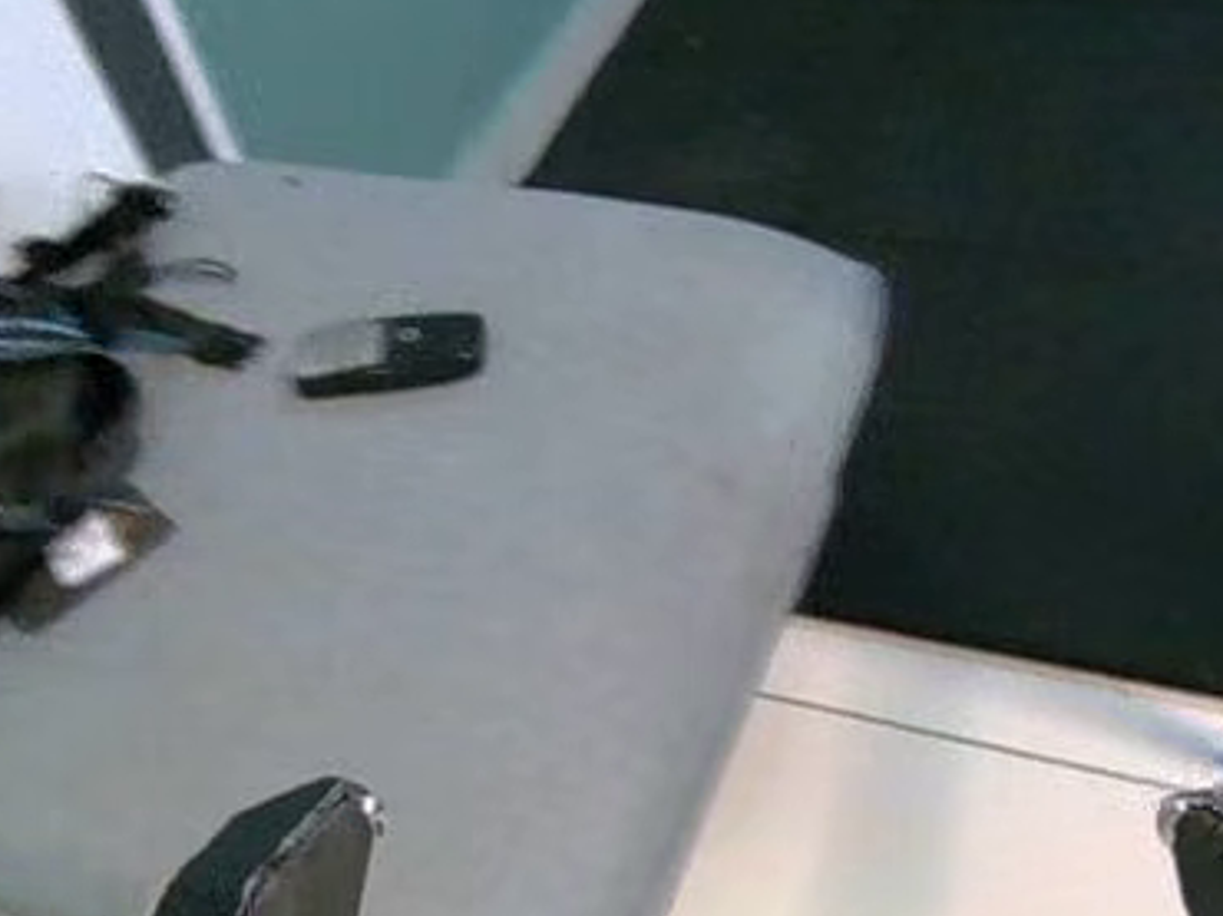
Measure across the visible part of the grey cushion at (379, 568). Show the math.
Real size ≈ 32.1 cm
Edges: (139, 472), (740, 712)
Apparent size = √((740 − 139)² + (712 − 472)²) = 647 px
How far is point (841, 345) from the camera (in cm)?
70.7
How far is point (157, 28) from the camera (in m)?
0.836
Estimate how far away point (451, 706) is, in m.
0.565
